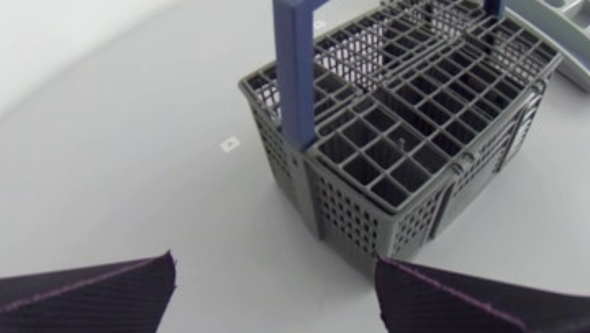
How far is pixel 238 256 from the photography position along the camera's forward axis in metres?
0.305

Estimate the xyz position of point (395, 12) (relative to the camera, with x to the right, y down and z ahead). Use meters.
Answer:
(0.087, -0.132, 0.292)

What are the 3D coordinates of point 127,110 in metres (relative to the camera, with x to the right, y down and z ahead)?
(-0.219, -0.073, 0.448)

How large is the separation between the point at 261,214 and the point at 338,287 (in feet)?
0.317

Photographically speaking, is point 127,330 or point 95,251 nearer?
point 127,330

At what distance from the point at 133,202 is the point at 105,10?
399 millimetres

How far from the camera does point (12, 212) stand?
1.225 ft

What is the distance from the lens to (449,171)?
0.639ft

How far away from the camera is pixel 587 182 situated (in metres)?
0.291

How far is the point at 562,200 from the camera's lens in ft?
0.937

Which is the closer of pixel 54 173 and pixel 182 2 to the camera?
pixel 54 173

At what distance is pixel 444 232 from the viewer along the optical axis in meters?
0.291

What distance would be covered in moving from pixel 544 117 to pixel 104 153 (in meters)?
0.515

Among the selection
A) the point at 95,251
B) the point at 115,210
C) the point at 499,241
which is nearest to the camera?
the point at 499,241

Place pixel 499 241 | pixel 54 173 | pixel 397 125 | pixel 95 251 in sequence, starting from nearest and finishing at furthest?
pixel 397 125 < pixel 499 241 < pixel 95 251 < pixel 54 173

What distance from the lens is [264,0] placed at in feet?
1.866

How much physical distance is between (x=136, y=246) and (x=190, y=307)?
3.41 inches

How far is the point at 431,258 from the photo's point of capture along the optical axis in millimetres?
279

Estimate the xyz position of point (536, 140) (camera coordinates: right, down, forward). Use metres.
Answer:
(0.254, -0.028, 0.331)

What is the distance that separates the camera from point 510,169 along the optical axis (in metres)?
0.316

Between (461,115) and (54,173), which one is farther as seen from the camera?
(54,173)

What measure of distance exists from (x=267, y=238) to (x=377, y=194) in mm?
141

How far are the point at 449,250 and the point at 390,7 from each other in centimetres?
21.1
